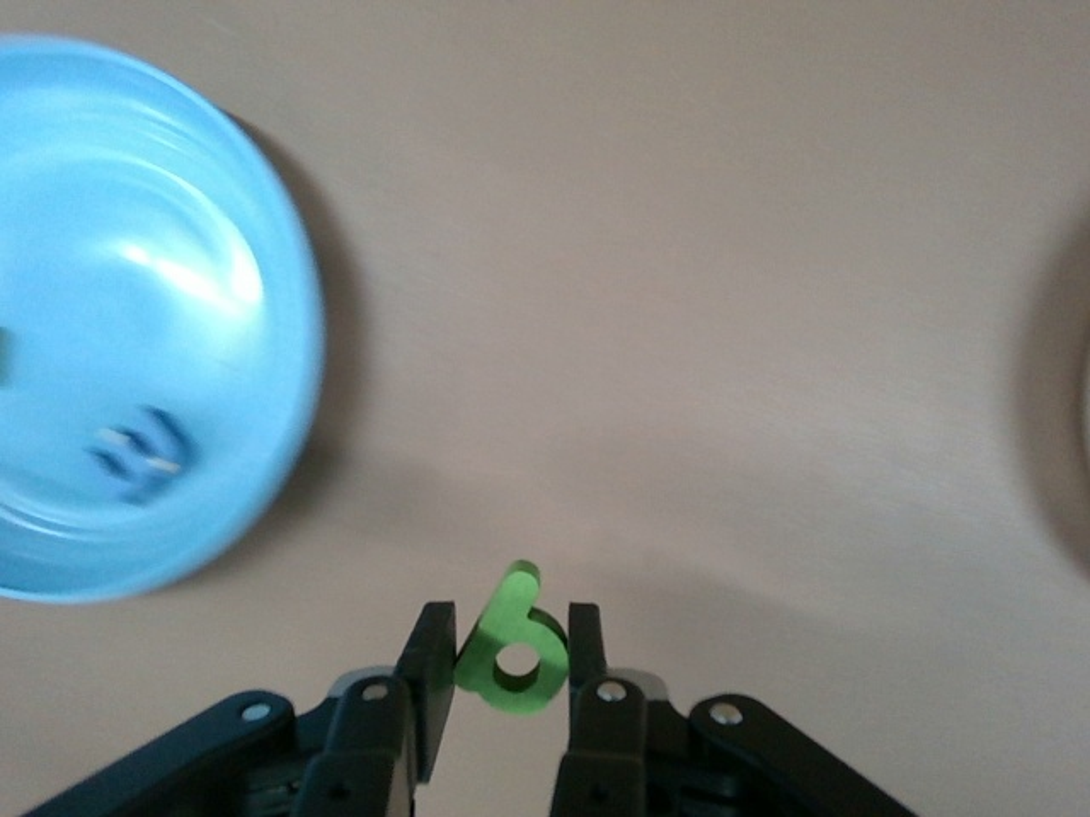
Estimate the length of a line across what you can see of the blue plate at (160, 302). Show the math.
Actual span ≈ 17.8 cm
Opposite edges: (160, 72), (160, 584)
Apparent span = 584 - 72 = 512 px
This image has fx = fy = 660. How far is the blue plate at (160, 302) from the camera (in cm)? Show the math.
Distance = focal length · actual span / apparent span = 660 · 17.8 / 512 = 22.9 cm
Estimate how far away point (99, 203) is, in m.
0.248
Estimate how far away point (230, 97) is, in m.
0.250
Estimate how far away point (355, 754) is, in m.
0.093
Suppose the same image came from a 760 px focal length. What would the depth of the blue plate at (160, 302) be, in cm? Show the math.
Distance = focal length · actual span / apparent span = 760 · 17.8 / 512 = 26.4 cm
